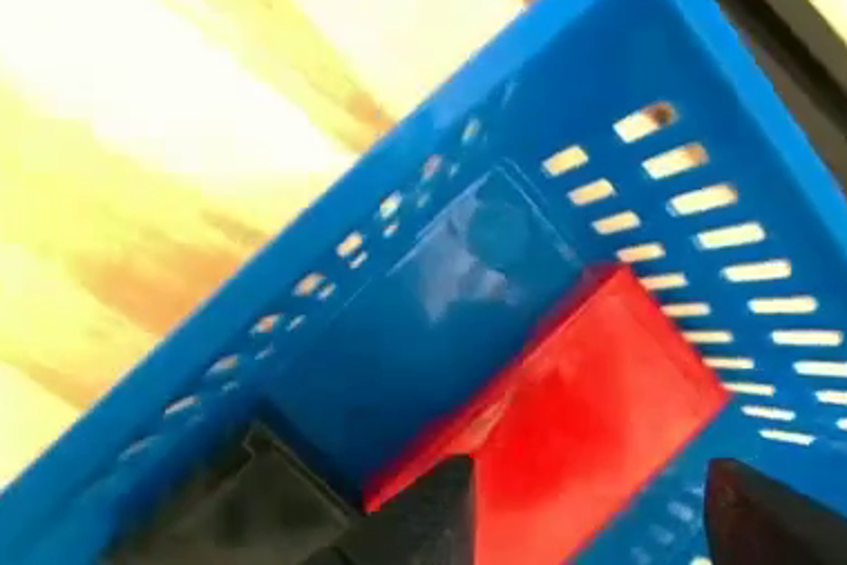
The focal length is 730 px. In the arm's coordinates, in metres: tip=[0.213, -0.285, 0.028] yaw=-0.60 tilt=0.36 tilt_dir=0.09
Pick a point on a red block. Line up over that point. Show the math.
Red block: at (557, 425)
Where the gripper would land: (534, 441)
Gap right in the picture ≈ 0.005 m
Gap up in the picture ≈ 0.003 m
Picture right, in the arm's axes = (cos(yaw), sin(yaw)) = (cos(-0.60), sin(-0.60)) = (0.825, -0.565)
Picture up, in the arm's axes = (-sin(yaw), cos(yaw)) = (0.565, 0.825)
Move = gap right × picture right + gap up × picture up = 0.005 × (0.825, -0.565) + 0.003 × (0.565, 0.825) = (0.006, 0.000) m
Goal = tip + move = (0.213, -0.285) + (0.006, 0.000) = (0.219, -0.285) m
Length of the move = √(0.006² + 0.000²) = 0.006 m
Lined up before moving (within 0.02 m)? 0.006 < 0.02, so yes
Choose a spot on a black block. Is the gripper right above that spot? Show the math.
Black block: at (233, 514)
Where the gripper would land: (534, 441)
Gap right in the picture ≈ -0.054 m
Gap up in the picture ≈ -0.008 m
Picture right, in the arm's axes = (cos(yaw), sin(yaw)) = (cos(-0.60), sin(-0.60)) = (0.825, -0.565)
Picture up, in the arm's axes = (-sin(yaw), cos(yaw)) = (0.565, 0.825)
Move = gap right × picture right + gap up × picture up = -0.054 × (0.825, -0.565) + (-0.008) × (0.565, 0.825) = (-0.049, 0.024) m
Goal = tip + move = (0.213, -0.285) + (-0.049, 0.024) = (0.164, -0.261) m
Length of the move = √((-0.049)² + 0.024²) = 0.055 m
Lined up (within 0.02 m)? 0.055 ≥ 0.02, so no
